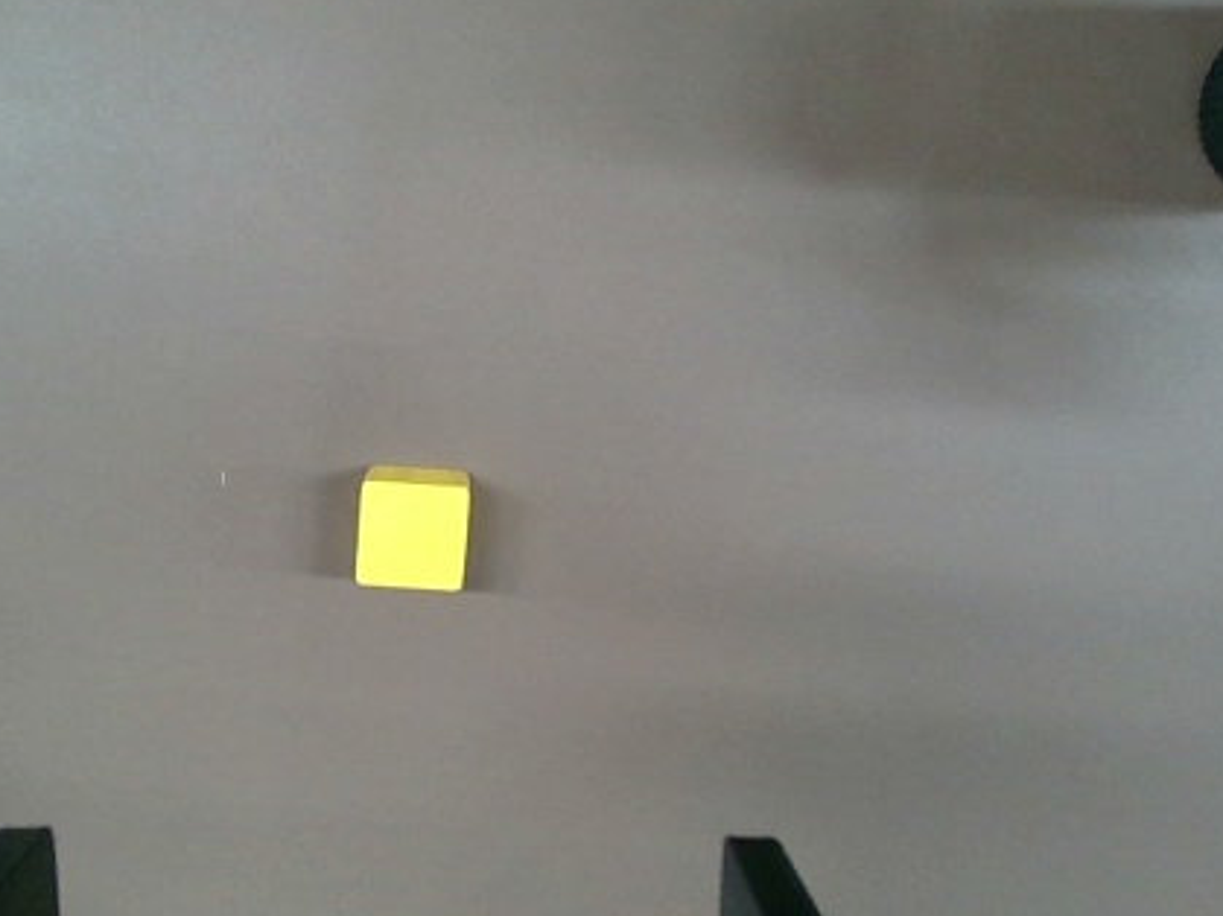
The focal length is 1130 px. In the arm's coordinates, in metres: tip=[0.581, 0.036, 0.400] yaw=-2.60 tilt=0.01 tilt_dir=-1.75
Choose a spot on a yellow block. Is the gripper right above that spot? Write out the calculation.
Yellow block: at (413, 509)
Where the gripper would land: (439, 498)
Error right in the picture ≈ -0.012 m
Error up in the picture ≈ -0.004 m
Picture right, in the arm's axes = (cos(yaw), sin(yaw)) = (cos(-2.60), sin(-2.60)) = (-0.857, -0.516)
Picture up, in the arm's axes = (-sin(yaw), cos(yaw)) = (0.516, -0.857)
Move = error right × picture right + error up × picture up = -0.012 × (-0.857, -0.516) + (-0.004) × (0.516, -0.857) = (0.008, 0.010) m
Goal = tip + move = (0.581, 0.036) + (0.008, 0.010) = (0.589, 0.046) m
Distance to move = √(0.008² + 0.010²) = 0.013 m
Lined up (within 0.02 m)? 0.013 < 0.02, so yes
